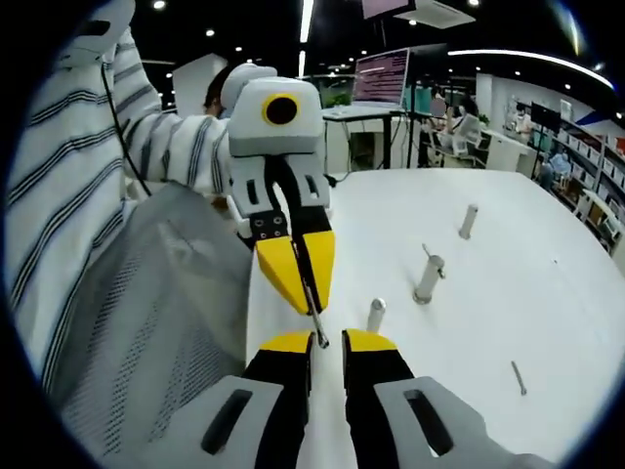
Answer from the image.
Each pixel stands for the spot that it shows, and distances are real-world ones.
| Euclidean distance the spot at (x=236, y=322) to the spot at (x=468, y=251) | 371 mm |
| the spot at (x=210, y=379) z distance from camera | 161 mm |
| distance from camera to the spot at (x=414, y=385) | 54 mm |
